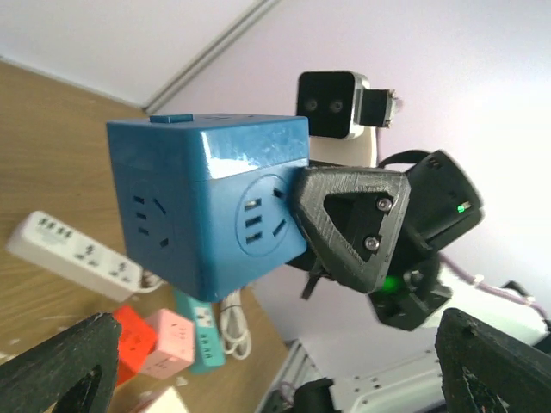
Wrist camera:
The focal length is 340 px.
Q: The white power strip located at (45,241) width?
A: 0.056 meters
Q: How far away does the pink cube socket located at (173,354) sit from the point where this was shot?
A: 0.414 meters
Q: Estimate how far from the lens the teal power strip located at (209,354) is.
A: 0.510 meters
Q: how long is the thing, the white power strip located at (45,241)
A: 0.164 meters
